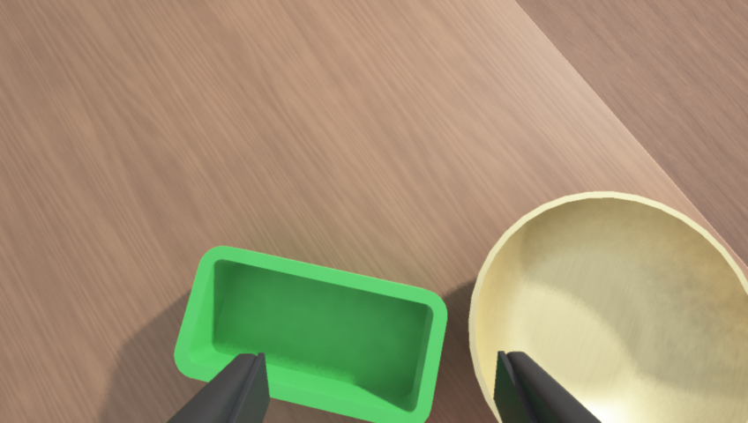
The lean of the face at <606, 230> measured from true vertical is 45 degrees.
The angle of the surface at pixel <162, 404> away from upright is 90 degrees.
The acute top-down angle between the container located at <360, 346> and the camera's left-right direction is 12 degrees.
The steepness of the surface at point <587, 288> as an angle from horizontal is 0 degrees.
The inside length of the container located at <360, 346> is 11.3cm.
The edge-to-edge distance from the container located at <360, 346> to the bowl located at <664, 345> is 1.0cm.
